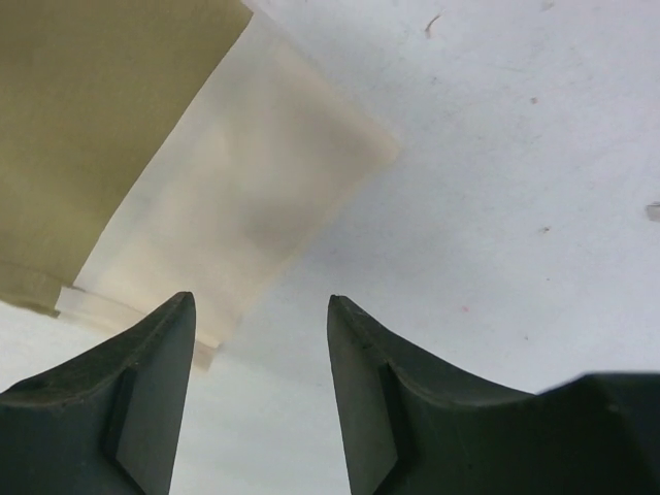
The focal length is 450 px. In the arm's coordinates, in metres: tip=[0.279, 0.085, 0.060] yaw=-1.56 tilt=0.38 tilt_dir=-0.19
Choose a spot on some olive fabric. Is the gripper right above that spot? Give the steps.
Olive fabric: at (12, 102)
Going straight down, the gripper lands at: (251, 231)
Offset right in the image ≈ -0.083 m
Offset up in the image ≈ 0.057 m
Image right, in the arm's axes = (cos(yaw), sin(yaw)) = (cos(-1.56), sin(-1.56)) = (0.011, -1.000)
Image up, in the arm's axes = (-sin(yaw), cos(yaw)) = (1.000, 0.011)
Move = offset right * image right + offset up * image up = -0.083 * (0.011, -1.000) + 0.057 * (1.000, 0.011) = (0.056, 0.084) m
Goal = tip + move = (0.279, 0.085) + (0.056, 0.084) = (0.335, 0.169) m
Length of the move = sqrt(0.056^2 + 0.084^2) = 0.101 m
Lined up (within 0.02 m)? 0.101 >= 0.02, so no
